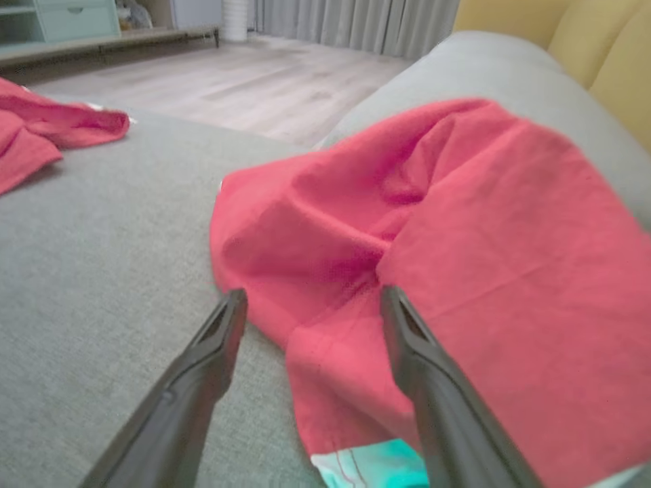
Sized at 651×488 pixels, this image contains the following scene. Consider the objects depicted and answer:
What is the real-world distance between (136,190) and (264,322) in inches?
6.38

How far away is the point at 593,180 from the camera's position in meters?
0.156

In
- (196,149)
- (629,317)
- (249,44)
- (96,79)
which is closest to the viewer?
(629,317)

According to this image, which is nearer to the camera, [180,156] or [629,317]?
[629,317]

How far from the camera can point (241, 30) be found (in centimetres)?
293.2

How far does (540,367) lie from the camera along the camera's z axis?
0.357ft

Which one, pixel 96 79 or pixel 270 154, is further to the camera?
pixel 96 79

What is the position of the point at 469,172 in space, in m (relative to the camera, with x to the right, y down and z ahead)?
(0.054, -0.027, 0.132)

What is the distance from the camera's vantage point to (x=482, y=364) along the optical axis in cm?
10.6

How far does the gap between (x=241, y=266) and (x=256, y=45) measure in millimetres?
3339

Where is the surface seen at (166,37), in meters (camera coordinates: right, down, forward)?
(-1.279, -1.659, 2.719)

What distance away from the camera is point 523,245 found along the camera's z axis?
129mm

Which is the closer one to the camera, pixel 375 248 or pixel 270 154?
pixel 375 248

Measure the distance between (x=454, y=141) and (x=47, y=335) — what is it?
20.6 centimetres

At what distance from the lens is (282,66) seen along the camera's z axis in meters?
2.429

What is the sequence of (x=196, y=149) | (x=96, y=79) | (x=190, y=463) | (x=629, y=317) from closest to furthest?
(x=190, y=463), (x=629, y=317), (x=196, y=149), (x=96, y=79)

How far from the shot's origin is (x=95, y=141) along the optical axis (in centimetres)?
29.7

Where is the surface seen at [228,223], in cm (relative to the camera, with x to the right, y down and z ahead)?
(-4.8, -1.0, 16.5)

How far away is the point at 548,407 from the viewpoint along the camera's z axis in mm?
104

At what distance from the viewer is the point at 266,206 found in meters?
0.150

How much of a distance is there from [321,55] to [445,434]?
10.707ft

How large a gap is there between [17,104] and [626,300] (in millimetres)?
451

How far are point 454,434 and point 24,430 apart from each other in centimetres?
15.4
